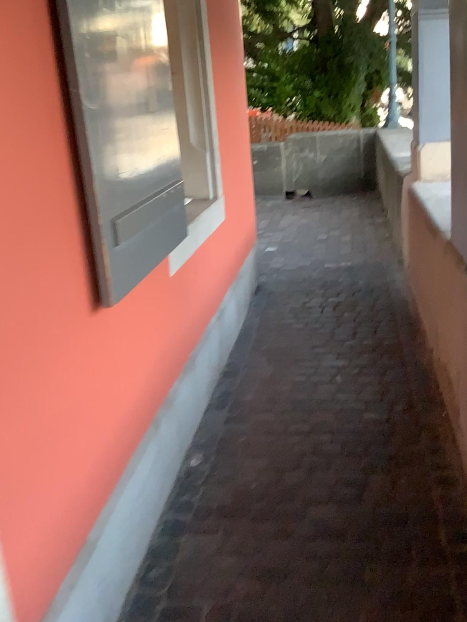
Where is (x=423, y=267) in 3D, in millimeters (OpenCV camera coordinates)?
(761, -175, 2747)

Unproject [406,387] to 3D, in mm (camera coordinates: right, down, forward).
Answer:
(767, 336, 3065)

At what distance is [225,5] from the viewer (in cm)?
350

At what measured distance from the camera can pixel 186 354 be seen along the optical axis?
9.55 feet

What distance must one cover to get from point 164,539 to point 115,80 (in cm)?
139

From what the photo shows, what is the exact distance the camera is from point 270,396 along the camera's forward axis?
3113 mm

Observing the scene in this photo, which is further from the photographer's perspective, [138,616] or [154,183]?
[154,183]

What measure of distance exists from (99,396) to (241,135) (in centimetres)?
297

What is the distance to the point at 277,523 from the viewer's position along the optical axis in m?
2.23

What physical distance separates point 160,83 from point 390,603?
1.79m

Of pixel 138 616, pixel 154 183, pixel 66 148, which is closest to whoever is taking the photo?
pixel 66 148

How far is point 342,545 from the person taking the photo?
2095 millimetres

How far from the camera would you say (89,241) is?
5.67ft

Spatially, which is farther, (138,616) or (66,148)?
(138,616)

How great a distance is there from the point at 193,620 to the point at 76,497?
47 centimetres

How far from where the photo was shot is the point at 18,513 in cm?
142

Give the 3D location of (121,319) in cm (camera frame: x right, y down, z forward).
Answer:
(-33, 2, 207)

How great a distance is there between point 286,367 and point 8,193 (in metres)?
2.20

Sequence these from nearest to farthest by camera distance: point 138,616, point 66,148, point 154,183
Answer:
point 66,148, point 138,616, point 154,183

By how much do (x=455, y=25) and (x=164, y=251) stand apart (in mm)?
1174

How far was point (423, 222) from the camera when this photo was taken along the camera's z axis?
9.49 feet

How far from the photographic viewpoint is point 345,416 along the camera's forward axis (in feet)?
9.38
